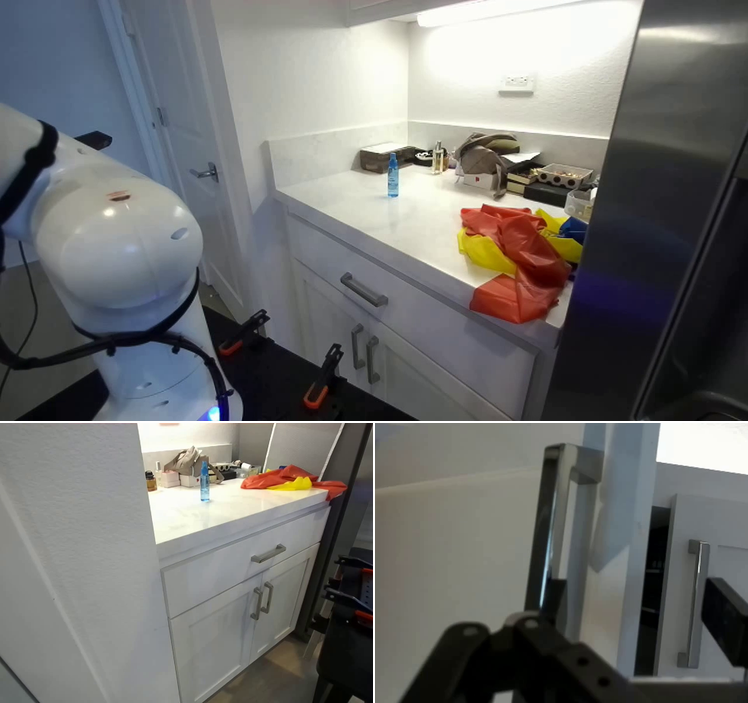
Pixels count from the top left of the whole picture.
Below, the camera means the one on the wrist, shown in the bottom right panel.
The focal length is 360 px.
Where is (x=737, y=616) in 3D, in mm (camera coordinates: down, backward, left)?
(20, -134, -65)

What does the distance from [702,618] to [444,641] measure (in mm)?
117

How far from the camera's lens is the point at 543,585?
15.9cm

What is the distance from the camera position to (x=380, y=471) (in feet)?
1.189

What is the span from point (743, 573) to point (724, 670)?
12.0cm

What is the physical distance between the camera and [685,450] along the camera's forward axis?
791 millimetres

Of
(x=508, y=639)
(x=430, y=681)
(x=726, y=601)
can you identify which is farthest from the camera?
(x=726, y=601)

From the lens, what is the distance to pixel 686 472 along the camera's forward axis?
0.447m

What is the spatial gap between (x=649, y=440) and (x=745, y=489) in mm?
340

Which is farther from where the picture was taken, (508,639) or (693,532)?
(693,532)

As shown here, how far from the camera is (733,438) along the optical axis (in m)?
0.795

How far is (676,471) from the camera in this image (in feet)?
1.467

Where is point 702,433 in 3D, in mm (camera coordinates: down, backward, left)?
(-286, -793, -311)

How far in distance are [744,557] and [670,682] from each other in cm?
39.8

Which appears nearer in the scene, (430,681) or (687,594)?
(430,681)

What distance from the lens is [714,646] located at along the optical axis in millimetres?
436

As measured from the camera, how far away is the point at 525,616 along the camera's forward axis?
0.411ft

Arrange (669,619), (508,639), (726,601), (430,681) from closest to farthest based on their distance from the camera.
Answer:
1. (430,681)
2. (508,639)
3. (726,601)
4. (669,619)

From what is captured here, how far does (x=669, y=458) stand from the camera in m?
0.789

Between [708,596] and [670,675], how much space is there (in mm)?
285

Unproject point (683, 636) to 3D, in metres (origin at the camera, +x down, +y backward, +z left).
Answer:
(0.085, -0.422, -0.142)

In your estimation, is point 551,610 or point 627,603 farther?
point 627,603
